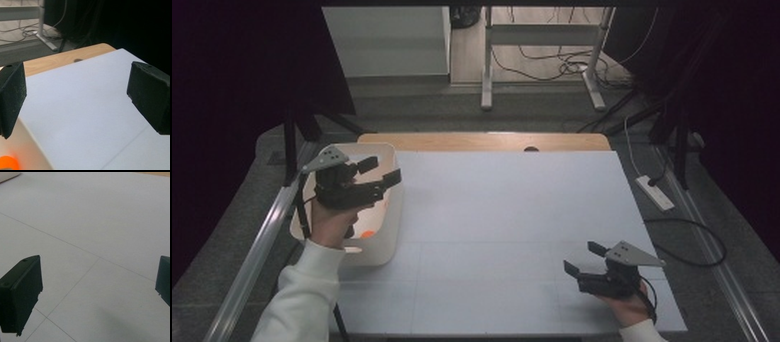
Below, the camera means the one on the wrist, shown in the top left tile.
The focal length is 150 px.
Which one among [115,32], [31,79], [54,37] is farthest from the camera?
[54,37]

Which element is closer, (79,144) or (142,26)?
(79,144)

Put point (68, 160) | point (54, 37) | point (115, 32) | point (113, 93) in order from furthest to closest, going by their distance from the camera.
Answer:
point (54, 37) > point (115, 32) > point (113, 93) > point (68, 160)

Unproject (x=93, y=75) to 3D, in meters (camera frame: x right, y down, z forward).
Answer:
(0.025, -0.032, 0.518)

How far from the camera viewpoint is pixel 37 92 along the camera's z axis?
0.39 metres

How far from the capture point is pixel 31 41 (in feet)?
6.55

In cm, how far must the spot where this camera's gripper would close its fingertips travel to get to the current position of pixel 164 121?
5.9

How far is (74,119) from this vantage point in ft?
1.18

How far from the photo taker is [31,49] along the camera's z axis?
1.83 metres

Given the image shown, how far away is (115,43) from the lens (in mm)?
1618

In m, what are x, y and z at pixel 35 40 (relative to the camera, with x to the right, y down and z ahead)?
(-0.674, -0.606, 2.036)

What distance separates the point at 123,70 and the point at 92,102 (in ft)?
0.78

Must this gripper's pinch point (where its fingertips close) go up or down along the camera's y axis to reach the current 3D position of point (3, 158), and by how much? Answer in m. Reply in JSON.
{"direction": "down", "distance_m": 0.121}

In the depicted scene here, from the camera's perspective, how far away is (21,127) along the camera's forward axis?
0.16 m

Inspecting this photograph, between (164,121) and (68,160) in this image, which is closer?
(164,121)

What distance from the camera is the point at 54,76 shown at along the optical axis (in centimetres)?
45.9

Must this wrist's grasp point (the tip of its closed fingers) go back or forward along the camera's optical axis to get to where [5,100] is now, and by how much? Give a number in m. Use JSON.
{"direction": "back", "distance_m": 0.034}

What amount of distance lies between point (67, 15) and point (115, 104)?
1.78 m

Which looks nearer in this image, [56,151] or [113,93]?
[56,151]

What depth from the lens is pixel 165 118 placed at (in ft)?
0.28

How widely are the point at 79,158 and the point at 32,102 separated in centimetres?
16.7

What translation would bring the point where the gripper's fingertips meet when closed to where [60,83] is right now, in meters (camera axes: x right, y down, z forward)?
(-0.064, -0.001, 0.336)

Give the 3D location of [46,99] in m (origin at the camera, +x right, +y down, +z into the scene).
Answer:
(-0.098, 0.037, 0.382)

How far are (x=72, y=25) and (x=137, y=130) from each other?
1.80 metres

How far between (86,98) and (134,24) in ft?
3.98

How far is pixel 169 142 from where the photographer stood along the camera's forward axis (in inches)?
15.33

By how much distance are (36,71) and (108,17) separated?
4.327 feet
